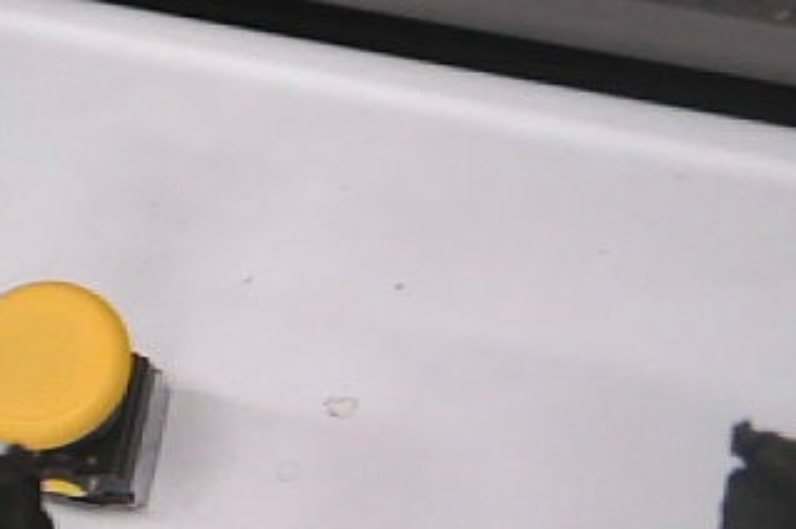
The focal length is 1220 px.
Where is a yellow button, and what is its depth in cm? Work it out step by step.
Position in the image: (43, 355)
Opposite edges: (43, 283), (43, 447)
Span in the image = 447 − 283 = 164 px
Real span ≈ 3.7 cm
Distance = focal length × real span ÷ span in the image = 1220 × 3.7 ÷ 164 = 27.5 cm
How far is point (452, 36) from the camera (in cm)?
38.8
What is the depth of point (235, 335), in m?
0.348
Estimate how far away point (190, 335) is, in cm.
34.8
